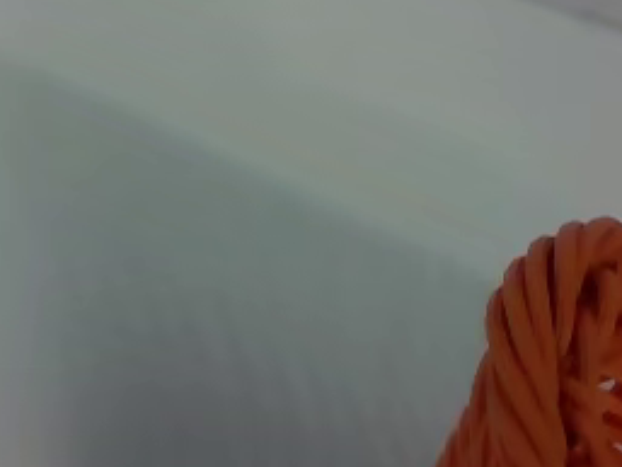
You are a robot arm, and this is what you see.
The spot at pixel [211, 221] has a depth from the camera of 36cm.
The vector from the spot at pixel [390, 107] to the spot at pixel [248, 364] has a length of 12cm.
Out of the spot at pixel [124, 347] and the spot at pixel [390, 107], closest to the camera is the spot at pixel [124, 347].
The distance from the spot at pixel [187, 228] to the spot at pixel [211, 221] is 1cm.
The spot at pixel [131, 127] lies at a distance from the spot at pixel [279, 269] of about 5cm.
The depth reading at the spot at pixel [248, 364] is 35cm.
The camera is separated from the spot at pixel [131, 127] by 36cm.
